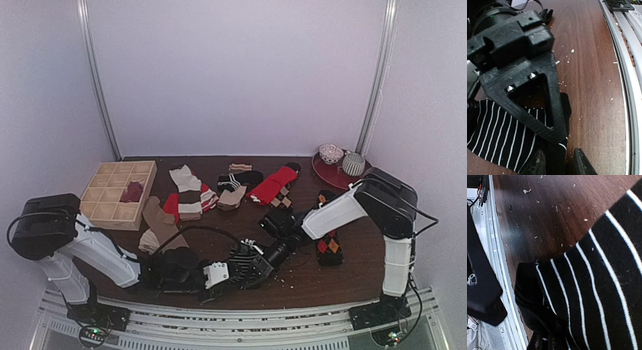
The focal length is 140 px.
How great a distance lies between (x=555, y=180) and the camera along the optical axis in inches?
3.36

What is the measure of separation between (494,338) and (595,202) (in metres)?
0.396

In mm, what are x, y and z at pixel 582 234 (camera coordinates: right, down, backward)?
(15, -15, -73)

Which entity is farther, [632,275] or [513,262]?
[513,262]

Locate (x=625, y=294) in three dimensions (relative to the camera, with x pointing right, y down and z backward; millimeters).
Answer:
(29, 13, -51)

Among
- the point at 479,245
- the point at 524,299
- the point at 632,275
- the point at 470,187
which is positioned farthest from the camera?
the point at 470,187

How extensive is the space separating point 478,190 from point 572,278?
0.391 meters

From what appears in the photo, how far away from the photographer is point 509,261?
0.547 ft

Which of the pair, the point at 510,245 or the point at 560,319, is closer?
the point at 560,319

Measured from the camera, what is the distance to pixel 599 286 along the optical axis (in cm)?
6.1

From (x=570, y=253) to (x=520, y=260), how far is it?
0.076 m

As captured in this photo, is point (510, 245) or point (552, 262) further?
point (510, 245)

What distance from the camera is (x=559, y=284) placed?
84mm

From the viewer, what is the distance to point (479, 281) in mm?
66

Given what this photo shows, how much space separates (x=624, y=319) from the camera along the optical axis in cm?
5.1

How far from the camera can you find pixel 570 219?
7.9cm

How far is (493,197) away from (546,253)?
206 mm

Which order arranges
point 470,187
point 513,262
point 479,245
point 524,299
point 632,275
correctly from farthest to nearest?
point 470,187
point 513,262
point 524,299
point 479,245
point 632,275

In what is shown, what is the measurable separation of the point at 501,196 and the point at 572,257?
0.177 meters

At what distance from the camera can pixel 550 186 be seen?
9.1 cm

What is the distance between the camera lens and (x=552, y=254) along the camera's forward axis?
0.315 ft

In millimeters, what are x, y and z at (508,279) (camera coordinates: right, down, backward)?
(-62, 24, -181)
